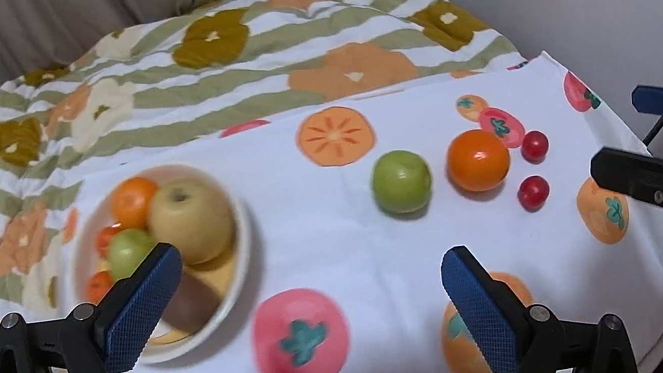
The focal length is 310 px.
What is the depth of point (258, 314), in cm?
22.2
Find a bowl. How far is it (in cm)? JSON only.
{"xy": [211, 271], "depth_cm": 24.3}
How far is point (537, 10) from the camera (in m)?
0.686
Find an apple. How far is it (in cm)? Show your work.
Position in the image: (400, 178)
Opposite edges: (402, 150), (402, 214)
Span in pixels = 214 - 150 = 64 px
True span ≈ 5.2 cm
Distance from the camera = focal length * true span / span in pixels = 310 * 5.2 / 64 = 25.2 cm
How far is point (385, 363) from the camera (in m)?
0.185
